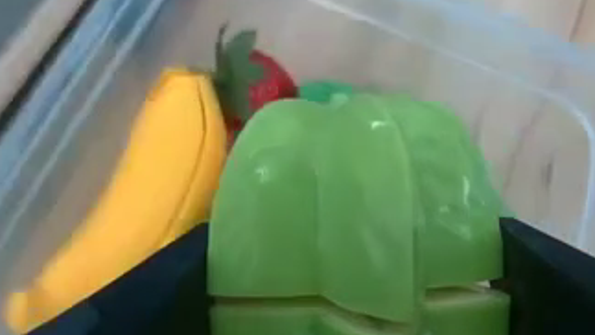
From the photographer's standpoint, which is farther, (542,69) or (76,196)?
(76,196)

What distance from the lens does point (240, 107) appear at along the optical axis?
0.712 ft

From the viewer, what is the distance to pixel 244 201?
0.090 m

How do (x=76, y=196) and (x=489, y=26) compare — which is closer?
(x=489, y=26)

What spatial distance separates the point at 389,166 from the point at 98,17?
5.01 inches

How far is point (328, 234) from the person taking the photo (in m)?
0.087

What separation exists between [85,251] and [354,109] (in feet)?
0.385

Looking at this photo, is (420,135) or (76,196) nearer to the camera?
(420,135)

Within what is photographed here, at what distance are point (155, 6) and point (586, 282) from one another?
16.3cm

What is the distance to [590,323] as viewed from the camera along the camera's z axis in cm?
7.4

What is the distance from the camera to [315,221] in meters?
0.089

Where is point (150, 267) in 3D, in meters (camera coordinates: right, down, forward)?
(-0.021, 0.014, 0.086)

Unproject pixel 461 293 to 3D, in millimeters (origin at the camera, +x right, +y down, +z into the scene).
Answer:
(24, 18, 88)

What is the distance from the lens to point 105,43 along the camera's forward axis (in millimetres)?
182

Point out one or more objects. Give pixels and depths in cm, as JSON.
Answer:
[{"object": "light green pepper", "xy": [360, 275], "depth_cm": 8.4}, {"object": "banana", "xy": [128, 205], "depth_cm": 18.9}]

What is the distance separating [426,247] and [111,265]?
121mm

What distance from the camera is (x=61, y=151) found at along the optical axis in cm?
17.6

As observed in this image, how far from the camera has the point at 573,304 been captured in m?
0.078
